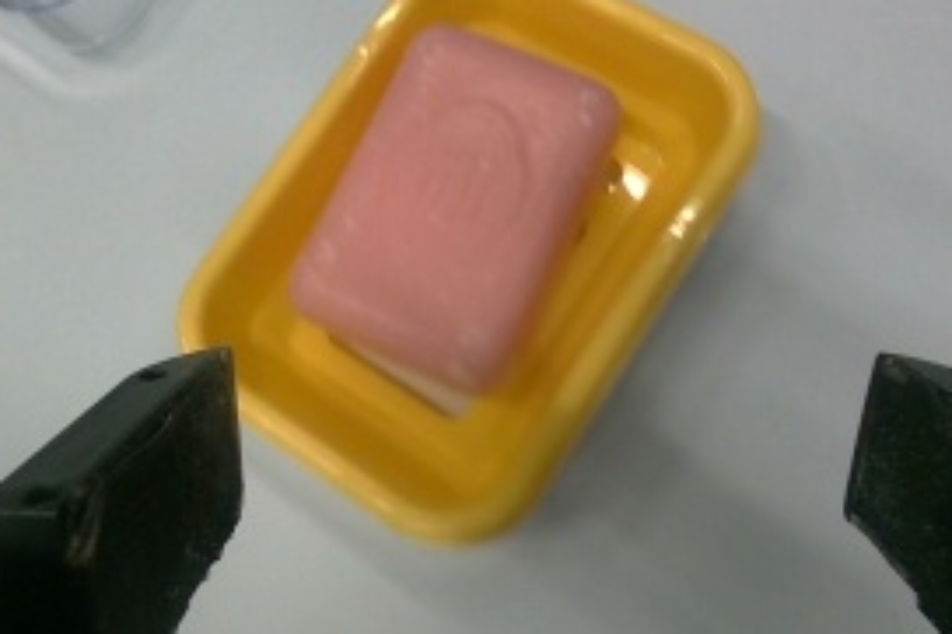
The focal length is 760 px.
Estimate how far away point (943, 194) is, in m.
0.19
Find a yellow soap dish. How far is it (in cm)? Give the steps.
Location: (449, 474)
Edges: (311, 468), (622, 1)
Apparent size = √((622 - 311)² + (468 - 1)²) = 561 px
True size ≈ 12.7 cm
Depth = focal length · true size / apparent size = 760 · 12.7 / 561 = 17.2 cm
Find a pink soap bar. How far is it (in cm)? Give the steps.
Location: (449, 218)
Edges: (382, 356), (530, 58)
Apparent size = √((530 - 382)² + (356 - 58)²) = 333 px
True size ≈ 7.5 cm
Depth = focal length · true size / apparent size = 760 · 7.5 / 333 = 17.1 cm
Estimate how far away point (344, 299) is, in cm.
16.6
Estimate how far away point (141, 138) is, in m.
0.23
